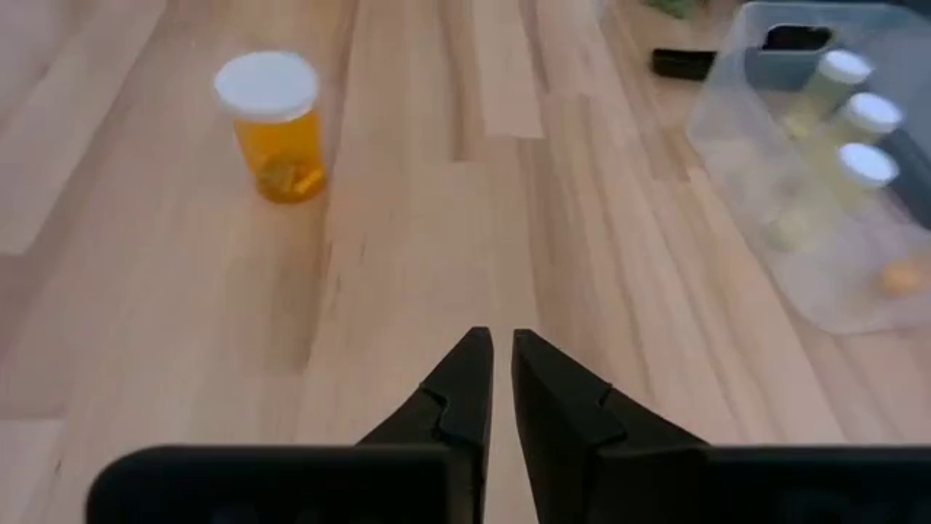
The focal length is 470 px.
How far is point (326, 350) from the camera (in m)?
0.218
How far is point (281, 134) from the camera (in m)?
0.220
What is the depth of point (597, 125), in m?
0.333
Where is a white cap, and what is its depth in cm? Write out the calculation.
Pixel: (266, 86)
Endpoints: (214, 86), (317, 86)
Apparent size = 317 − 214 = 103 px
Physical size ≈ 4.5 cm
Distance = focal length × physical size ÷ apparent size = 470 × 4.5 ÷ 103 = 20.5 cm
